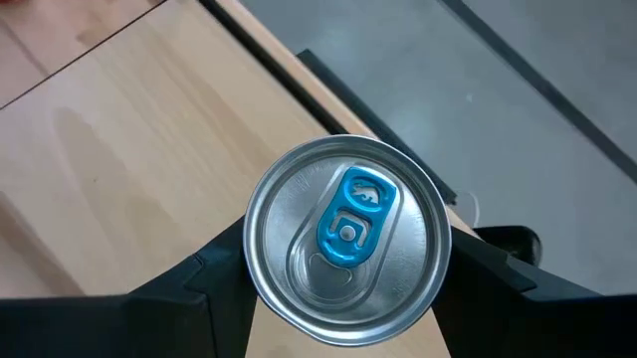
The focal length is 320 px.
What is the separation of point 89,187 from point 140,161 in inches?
1.51

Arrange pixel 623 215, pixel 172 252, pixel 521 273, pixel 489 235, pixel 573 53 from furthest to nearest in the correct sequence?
pixel 573 53
pixel 623 215
pixel 489 235
pixel 172 252
pixel 521 273

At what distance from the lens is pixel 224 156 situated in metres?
0.237

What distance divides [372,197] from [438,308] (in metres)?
0.037

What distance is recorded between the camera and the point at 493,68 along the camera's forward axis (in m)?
1.293

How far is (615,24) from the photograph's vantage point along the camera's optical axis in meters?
1.385

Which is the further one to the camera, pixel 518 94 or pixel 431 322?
pixel 518 94

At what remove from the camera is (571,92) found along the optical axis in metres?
1.296

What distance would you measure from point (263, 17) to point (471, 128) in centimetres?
92.1

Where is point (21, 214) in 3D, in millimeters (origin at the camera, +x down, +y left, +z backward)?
(25, 201, -217)

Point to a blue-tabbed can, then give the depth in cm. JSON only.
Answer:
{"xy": [346, 237], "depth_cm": 7.7}

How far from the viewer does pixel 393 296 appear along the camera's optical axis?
3.00 inches

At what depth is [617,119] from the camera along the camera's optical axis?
128.4 cm

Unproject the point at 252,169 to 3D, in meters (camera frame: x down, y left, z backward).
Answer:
(-0.006, 0.047, -0.237)

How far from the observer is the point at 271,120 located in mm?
246

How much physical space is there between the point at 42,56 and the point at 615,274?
5.352ft

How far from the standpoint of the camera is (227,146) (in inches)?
9.41

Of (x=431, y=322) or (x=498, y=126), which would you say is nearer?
(x=431, y=322)
